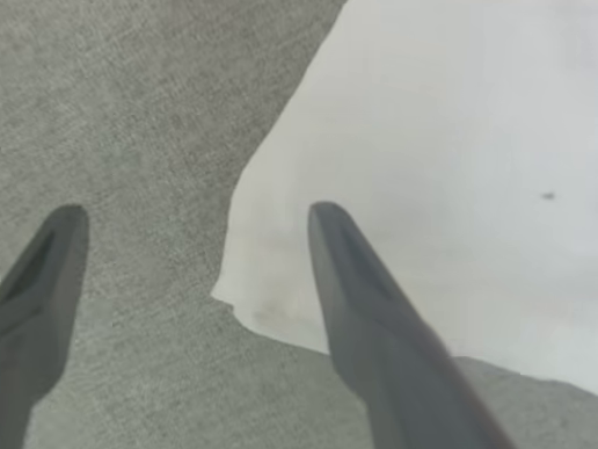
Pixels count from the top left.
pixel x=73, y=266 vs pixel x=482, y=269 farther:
pixel x=482, y=269
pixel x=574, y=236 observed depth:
14.5 centimeters
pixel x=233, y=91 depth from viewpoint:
13.9 centimeters
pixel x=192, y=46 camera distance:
13.8 centimeters
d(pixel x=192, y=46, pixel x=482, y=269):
9.1 centimeters
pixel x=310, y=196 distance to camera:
14.4 centimeters
